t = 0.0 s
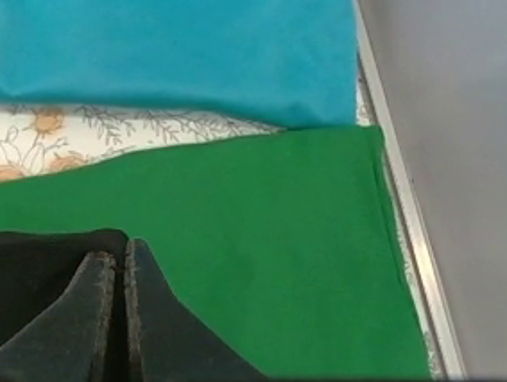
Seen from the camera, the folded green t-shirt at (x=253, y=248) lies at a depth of 423 mm.
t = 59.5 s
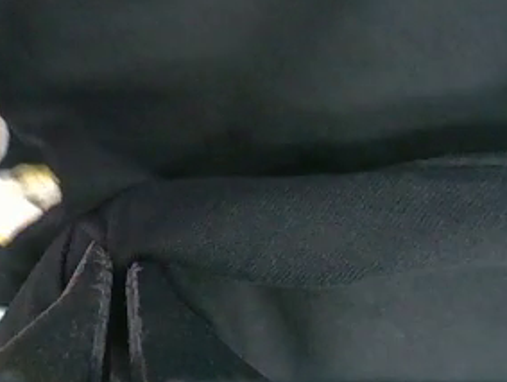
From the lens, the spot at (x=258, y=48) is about 153 mm away.
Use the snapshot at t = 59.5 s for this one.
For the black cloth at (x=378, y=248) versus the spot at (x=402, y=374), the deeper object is the spot at (x=402, y=374).
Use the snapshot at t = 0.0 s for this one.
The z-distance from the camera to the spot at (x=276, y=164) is 439 mm.
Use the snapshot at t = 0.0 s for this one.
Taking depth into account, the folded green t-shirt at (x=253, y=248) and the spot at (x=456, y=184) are 150 mm apart.
